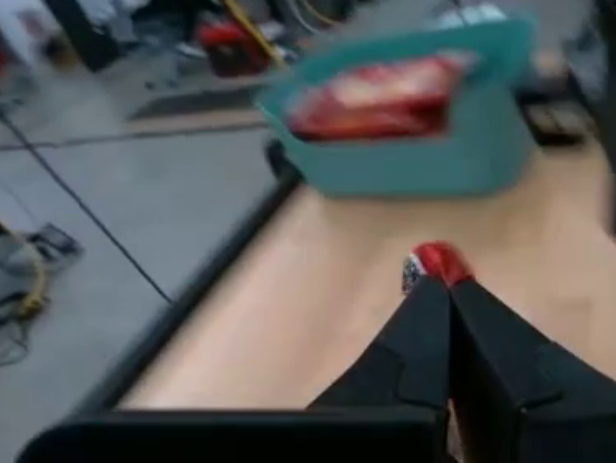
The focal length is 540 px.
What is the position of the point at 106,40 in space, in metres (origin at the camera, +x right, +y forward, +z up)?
(-1.985, 5.694, 1.919)

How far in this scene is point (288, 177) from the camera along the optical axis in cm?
64.4

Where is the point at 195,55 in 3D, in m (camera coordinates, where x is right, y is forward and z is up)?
(-0.948, 4.797, 1.524)

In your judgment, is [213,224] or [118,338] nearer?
[118,338]

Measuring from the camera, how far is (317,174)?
0.573 metres

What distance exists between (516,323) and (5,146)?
5416mm

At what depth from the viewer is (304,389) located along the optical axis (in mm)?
398

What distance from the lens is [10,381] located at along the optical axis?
213.6 centimetres

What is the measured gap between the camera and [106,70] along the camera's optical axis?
5.891 metres

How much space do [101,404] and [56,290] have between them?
231.3 cm

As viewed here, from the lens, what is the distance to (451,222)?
19.07 inches

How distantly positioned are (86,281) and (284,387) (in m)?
2.333

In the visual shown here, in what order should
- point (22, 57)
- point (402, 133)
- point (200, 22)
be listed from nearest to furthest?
point (402, 133), point (200, 22), point (22, 57)

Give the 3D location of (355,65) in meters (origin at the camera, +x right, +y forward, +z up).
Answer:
(0.058, 0.637, 0.200)

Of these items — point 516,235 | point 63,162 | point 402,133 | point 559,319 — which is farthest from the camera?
point 63,162

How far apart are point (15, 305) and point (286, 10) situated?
320.9 centimetres

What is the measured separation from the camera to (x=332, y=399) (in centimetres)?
6.1

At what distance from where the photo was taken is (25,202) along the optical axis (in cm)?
361.1

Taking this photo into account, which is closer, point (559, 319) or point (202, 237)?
point (559, 319)

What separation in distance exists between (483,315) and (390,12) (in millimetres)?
4363

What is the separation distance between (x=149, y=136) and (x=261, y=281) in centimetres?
357.1

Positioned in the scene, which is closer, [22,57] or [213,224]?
[213,224]

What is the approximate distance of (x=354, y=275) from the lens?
0.481 m
